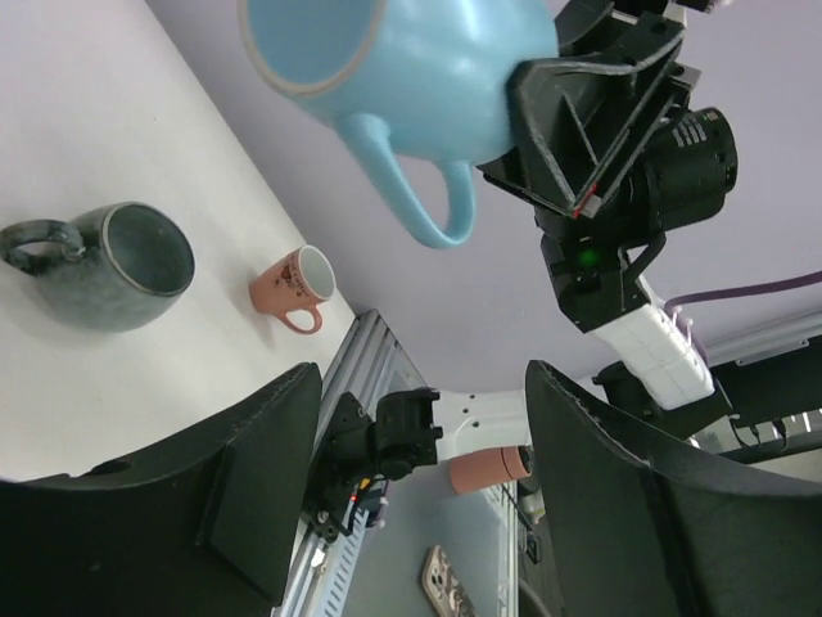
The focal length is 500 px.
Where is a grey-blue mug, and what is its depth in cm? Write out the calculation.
Pixel: (112, 269)
Edges: (88, 212), (111, 330)
Span in the image = sqrt((111 - 88)**2 + (330 - 212)**2) = 120 px
Actual span ~ 9.2 cm
Depth = focal length * actual span / span in the image = 500 * 9.2 / 120 = 38.3 cm
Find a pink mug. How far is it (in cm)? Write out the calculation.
Pixel: (301, 282)
Edges: (279, 318), (317, 248)
Span in the image = sqrt((317 - 279)**2 + (318 - 248)**2) = 80 px
Actual span ~ 9.7 cm
Depth = focal length * actual span / span in the image = 500 * 9.7 / 80 = 60.6 cm
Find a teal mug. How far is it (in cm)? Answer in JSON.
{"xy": [406, 76], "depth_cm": 14.9}
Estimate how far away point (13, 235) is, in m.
0.32
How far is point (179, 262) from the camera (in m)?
0.42
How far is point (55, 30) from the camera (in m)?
0.49
